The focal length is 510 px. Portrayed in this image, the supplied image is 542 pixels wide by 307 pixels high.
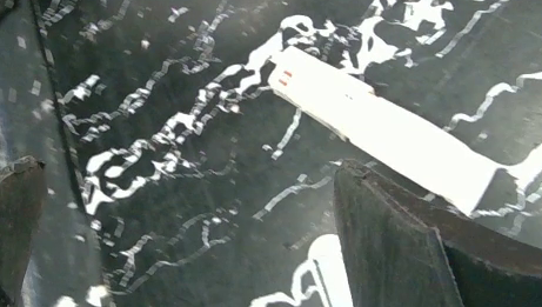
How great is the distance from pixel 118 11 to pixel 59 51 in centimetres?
7.1

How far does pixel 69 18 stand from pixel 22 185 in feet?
1.098

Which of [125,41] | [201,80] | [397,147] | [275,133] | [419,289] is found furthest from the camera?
[125,41]

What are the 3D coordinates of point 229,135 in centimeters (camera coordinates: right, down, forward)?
(-2.8, -1.2, 33.5)

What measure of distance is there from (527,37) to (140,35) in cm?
25.6

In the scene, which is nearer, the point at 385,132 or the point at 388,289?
the point at 388,289

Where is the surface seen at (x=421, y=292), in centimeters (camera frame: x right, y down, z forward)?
(2.6, 2.4, 9.4)

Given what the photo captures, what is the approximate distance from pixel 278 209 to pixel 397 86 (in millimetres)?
100

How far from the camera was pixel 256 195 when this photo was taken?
322 mm

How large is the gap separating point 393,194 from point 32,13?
1.424 feet

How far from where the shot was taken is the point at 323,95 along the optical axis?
0.944 feet

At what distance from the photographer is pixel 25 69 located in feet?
1.438

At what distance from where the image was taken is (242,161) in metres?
0.329

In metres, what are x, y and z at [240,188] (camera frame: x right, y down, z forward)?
(-0.020, 0.022, 0.328)

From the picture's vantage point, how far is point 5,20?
460 millimetres

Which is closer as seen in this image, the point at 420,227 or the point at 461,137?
the point at 420,227

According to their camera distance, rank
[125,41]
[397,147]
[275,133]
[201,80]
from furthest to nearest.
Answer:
[125,41]
[201,80]
[275,133]
[397,147]

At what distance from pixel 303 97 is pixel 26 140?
26.8 centimetres

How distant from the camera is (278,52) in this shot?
1.070ft

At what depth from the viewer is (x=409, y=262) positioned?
0.099 m

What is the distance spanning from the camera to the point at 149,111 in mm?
367

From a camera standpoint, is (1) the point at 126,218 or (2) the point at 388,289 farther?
(1) the point at 126,218

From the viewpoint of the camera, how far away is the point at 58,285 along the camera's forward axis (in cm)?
39.1
